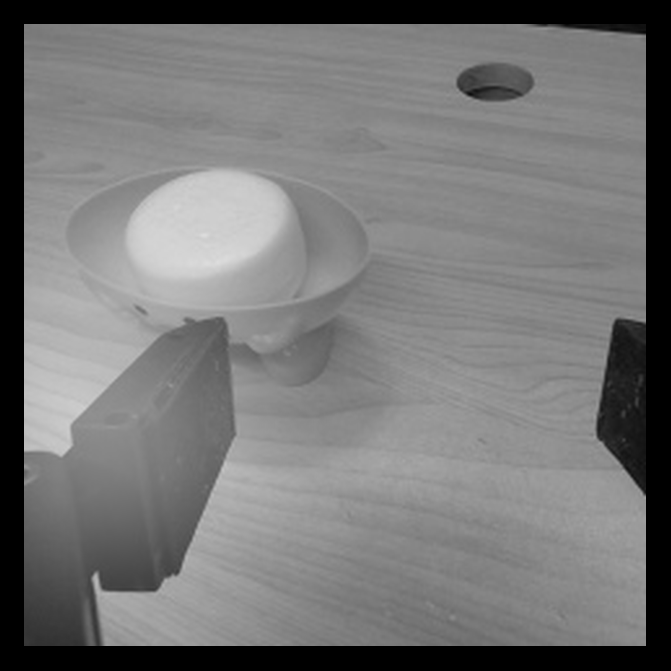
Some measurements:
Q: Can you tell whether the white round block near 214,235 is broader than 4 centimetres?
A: yes
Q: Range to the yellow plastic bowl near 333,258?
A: about 22.3 centimetres
